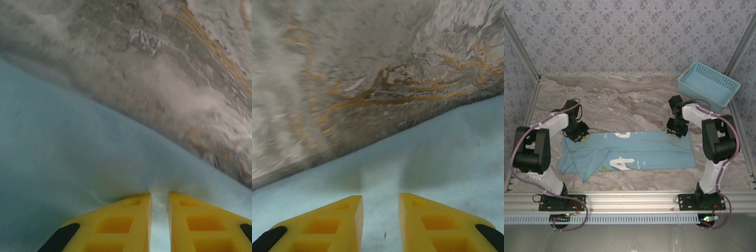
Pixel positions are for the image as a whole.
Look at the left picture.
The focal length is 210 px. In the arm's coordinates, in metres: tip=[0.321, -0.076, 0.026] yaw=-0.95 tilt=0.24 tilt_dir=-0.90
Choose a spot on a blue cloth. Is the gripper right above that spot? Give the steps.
Blue cloth: at (54, 157)
Where the gripper would land: (159, 202)
Offset right in the image ≈ -0.040 m
Offset up in the image ≈ 0.026 m
Image right, in the arm's axes = (cos(yaw), sin(yaw)) = (cos(-0.95), sin(-0.95)) = (0.582, -0.813)
Image up, in the arm's axes = (-sin(yaw), cos(yaw)) = (0.813, 0.582)
Move = offset right × image right + offset up × image up = -0.040 × (0.582, -0.813) + 0.026 × (0.813, 0.582) = (-0.002, 0.048) m
Goal = tip + move = (0.321, -0.076) + (-0.002, 0.048) = (0.319, -0.028) m
Distance to move = √((-0.002)² + 0.048²) = 0.048 m
Lined up (within 0.02 m)? 0.048 ≥ 0.02, so no
